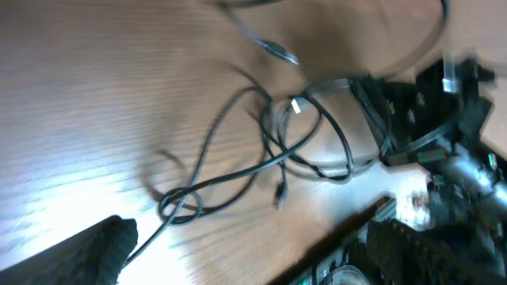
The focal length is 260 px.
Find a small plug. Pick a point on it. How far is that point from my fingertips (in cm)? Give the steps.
Where the fingertips would meet: at (253, 233), depth ≈ 9.5 cm
Small plug: at (280, 194), depth ≈ 36.8 cm
Ahead = object depth - fingertip depth = 36.8 - 9.5 = 27.3 cm
Right of the fingertips ≈ 3.7 cm
Down from the fingertips ≈ 4.0 cm
Straight-line distance = √(ahead² + right² + down²) = √(27.3² + 3.7² + 4.0²) = 27.8 cm
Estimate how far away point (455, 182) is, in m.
0.240
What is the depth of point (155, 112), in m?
0.241
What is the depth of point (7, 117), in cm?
17.7
